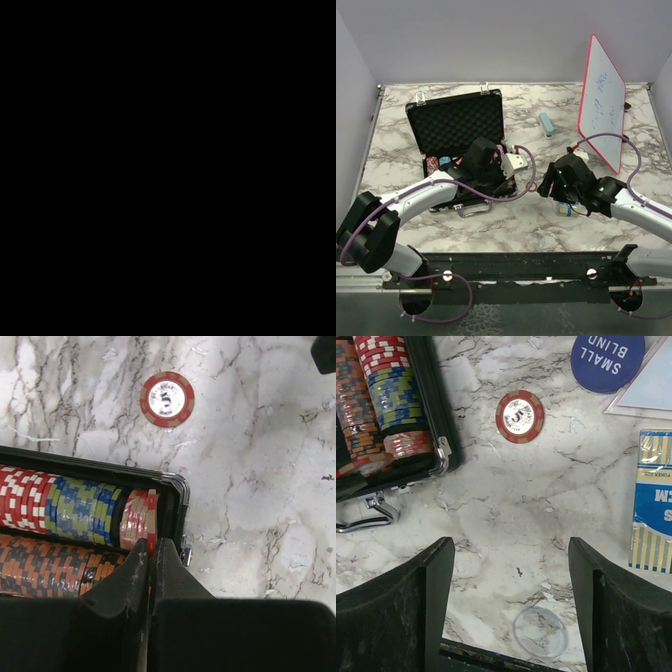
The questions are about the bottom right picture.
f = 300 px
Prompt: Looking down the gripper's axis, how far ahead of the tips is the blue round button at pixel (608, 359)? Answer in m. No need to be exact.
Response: Approx. 0.11 meters.

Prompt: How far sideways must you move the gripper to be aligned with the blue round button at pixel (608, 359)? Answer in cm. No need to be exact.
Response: 6 centimeters to the right, more or less.

